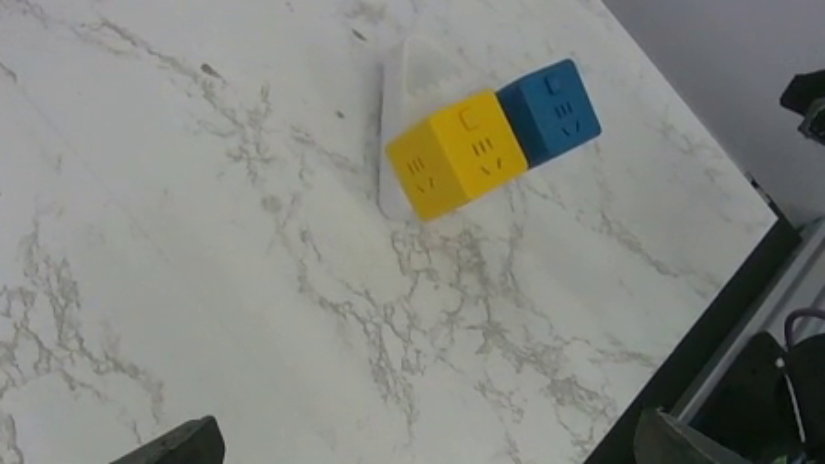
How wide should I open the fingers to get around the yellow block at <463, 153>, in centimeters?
6 cm
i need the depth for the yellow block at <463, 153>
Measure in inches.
18 in
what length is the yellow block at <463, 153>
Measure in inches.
3 in
